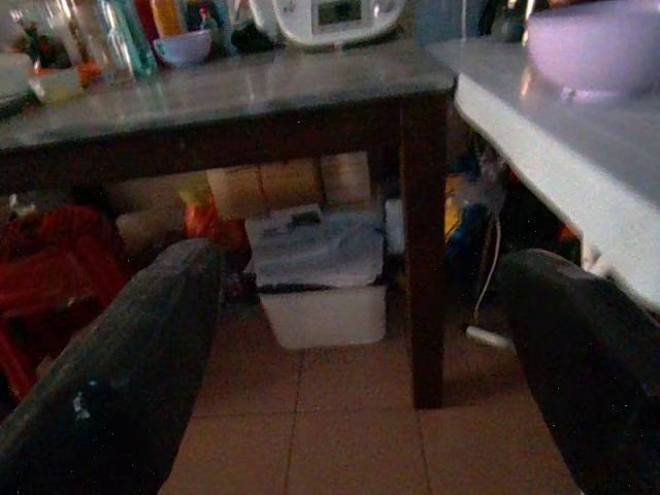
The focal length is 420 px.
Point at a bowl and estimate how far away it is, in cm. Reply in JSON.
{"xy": [182, 51], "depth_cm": 97.6}
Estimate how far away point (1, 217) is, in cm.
127.9
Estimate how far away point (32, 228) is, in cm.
95.1
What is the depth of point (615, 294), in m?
0.074
